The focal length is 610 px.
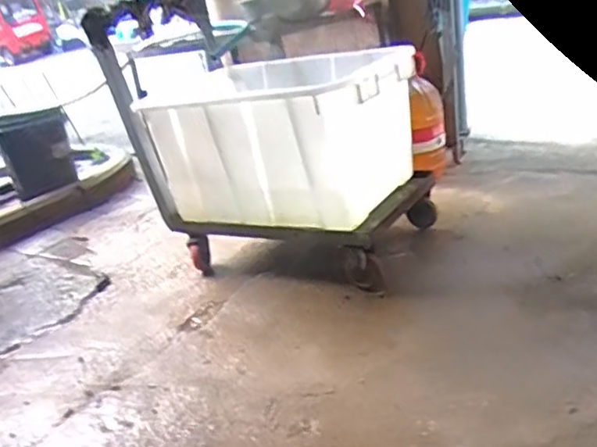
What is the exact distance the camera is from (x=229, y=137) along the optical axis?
1.663 m

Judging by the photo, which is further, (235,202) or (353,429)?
(235,202)

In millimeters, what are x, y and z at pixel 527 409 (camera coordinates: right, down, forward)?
(397, 322, 1060)

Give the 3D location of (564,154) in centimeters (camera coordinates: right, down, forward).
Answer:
(101.7, -26.4, 234.2)

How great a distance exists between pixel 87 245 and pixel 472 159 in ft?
5.041

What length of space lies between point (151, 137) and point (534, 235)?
3.832 ft

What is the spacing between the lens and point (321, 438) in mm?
1059

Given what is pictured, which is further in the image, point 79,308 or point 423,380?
point 79,308

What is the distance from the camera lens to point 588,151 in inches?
91.96

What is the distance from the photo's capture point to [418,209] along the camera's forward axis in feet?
5.569

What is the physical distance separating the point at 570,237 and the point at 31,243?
198.5 centimetres

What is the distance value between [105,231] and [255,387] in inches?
51.49

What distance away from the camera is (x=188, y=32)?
8.682 feet

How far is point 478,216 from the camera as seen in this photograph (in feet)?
6.390

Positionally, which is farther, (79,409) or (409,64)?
(409,64)

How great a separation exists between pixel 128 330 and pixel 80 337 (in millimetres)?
139

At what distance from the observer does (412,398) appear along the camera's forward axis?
113.4cm

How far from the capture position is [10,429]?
3.926 ft

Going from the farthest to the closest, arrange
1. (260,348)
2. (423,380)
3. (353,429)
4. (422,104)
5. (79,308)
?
(422,104) > (79,308) > (260,348) > (423,380) > (353,429)

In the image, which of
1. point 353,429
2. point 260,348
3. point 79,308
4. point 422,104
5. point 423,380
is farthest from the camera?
point 422,104

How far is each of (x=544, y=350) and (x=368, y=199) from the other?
562 mm

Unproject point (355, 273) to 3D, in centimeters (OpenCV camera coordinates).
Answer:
(14.3, 12.6, 153.0)

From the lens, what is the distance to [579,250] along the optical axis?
1.583 m
